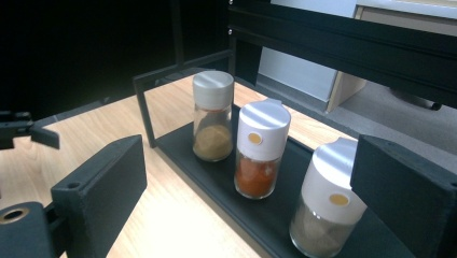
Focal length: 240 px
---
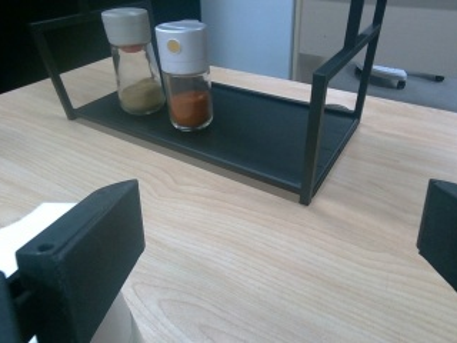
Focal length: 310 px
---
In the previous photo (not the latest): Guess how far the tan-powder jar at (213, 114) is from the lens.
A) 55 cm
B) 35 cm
B
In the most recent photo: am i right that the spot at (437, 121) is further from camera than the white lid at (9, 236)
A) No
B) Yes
B
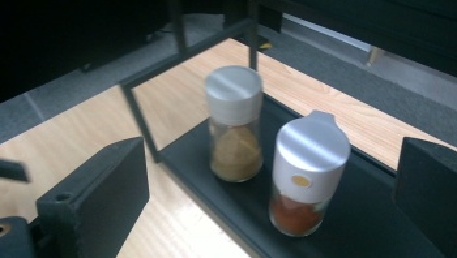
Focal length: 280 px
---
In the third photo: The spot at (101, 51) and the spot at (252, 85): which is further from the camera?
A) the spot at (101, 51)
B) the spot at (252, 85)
A
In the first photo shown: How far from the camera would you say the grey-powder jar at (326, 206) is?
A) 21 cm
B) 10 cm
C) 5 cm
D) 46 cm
A
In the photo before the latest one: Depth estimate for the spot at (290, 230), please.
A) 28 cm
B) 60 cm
A
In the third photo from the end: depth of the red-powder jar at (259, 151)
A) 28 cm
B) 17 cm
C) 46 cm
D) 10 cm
A
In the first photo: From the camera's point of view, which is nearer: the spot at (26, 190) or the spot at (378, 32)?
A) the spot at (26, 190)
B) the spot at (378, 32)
B
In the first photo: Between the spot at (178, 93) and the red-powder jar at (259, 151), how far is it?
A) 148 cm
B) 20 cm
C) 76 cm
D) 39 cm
D
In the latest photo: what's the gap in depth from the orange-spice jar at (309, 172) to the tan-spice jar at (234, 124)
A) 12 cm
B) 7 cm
B
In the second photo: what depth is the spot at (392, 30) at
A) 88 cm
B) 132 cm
B
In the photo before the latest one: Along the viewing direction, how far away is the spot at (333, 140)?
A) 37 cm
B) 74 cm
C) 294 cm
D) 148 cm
A
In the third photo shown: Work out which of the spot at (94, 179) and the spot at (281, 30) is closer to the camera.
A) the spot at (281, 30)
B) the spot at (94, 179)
B
